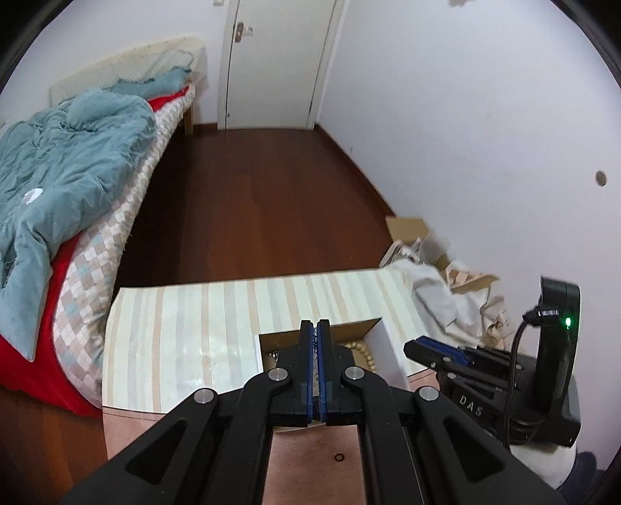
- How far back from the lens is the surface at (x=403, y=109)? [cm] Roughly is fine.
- About 101 centimetres
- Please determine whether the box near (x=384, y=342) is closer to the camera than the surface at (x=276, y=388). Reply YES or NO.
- NO
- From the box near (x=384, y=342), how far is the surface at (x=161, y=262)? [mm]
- About 945 millimetres
